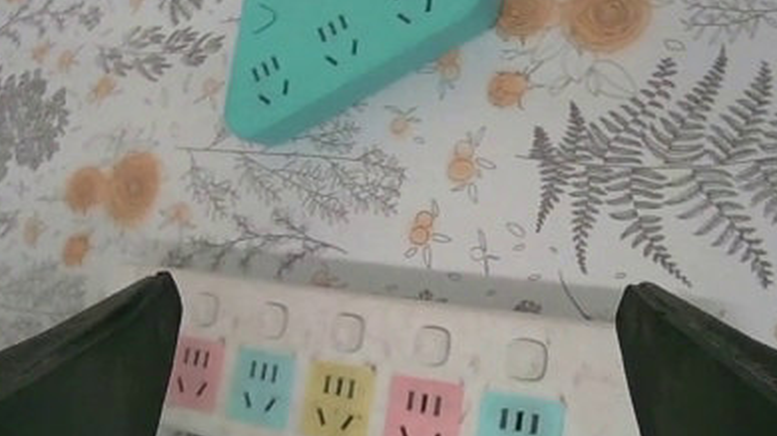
**Is the TCP nearer the power strip seen at (483,409) or the teal plastic socket block seen at (353,2)?**
power strip

